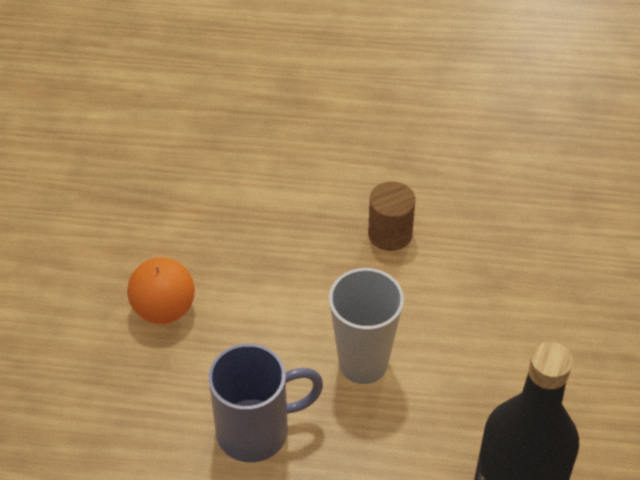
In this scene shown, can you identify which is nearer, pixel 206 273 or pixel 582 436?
pixel 582 436

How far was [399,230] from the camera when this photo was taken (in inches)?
52.46

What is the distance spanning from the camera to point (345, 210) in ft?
4.576

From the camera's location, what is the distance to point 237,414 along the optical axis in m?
1.134

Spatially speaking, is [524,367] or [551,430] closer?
[551,430]

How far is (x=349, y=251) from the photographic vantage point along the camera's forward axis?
4.460ft

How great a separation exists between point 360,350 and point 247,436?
5.28 inches

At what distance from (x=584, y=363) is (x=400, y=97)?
41.1 centimetres

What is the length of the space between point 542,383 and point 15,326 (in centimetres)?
60.9

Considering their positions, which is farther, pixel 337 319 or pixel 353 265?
pixel 353 265

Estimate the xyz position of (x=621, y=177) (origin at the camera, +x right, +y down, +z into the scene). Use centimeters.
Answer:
(34.0, -7.0, 142.4)

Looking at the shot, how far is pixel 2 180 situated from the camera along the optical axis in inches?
56.02

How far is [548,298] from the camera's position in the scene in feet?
4.332

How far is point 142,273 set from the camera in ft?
4.155

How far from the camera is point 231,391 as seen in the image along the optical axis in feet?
3.992

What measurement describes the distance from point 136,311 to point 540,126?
0.526 meters

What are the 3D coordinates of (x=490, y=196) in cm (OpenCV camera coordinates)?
(19.0, -4.8, 140.7)
